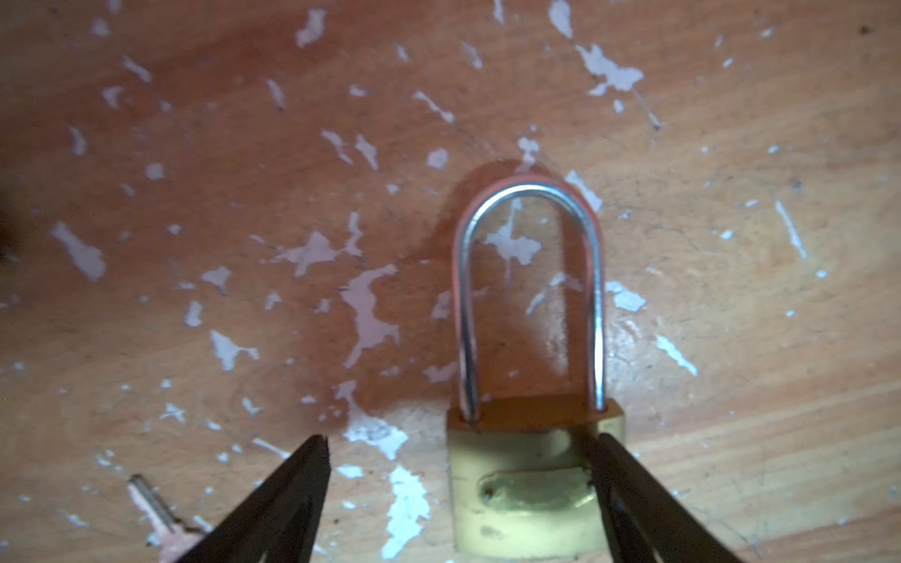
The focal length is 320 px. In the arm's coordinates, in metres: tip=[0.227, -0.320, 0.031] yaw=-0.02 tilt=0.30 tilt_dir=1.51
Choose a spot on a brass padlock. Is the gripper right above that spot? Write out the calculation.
Brass padlock: at (527, 491)
Going straight down, the gripper lands at: (455, 439)
Error right in the picture ≈ 0.022 m
Error up in the picture ≈ -0.015 m
Picture right, in the arm's axes = (cos(yaw), sin(yaw)) = (cos(-0.02), sin(-0.02)) = (1.000, -0.020)
Picture up, in the arm's axes = (-sin(yaw), cos(yaw)) = (0.020, 1.000)
Move = error right × picture right + error up × picture up = 0.022 × (1.000, -0.020) + (-0.015) × (0.020, 1.000) = (0.022, -0.015) m
Goal = tip + move = (0.227, -0.320) + (0.022, -0.015) = (0.249, -0.335) m
Length of the move = √(0.022² + (-0.015)²) = 0.027 m
Lined up (within 0.02 m)? 0.027 ≥ 0.02, so no
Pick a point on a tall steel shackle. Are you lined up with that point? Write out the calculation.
Tall steel shackle: at (531, 188)
Going straight down, the gripper lands at: (455, 439)
Error right in the picture ≈ 0.023 m
Error up in the picture ≈ 0.073 m
Picture right, in the arm's axes = (cos(yaw), sin(yaw)) = (cos(-0.02), sin(-0.02)) = (1.000, -0.020)
Picture up, in the arm's axes = (-sin(yaw), cos(yaw)) = (0.020, 1.000)
Move = error right × picture right + error up × picture up = 0.023 × (1.000, -0.020) + 0.073 × (0.020, 1.000) = (0.024, 0.073) m
Goal = tip + move = (0.227, -0.320) + (0.024, 0.073) = (0.251, -0.247) m
Length of the move = √(0.024² + 0.073²) = 0.077 m
Lined up (within 0.02 m)? 0.077 ≥ 0.02, so no
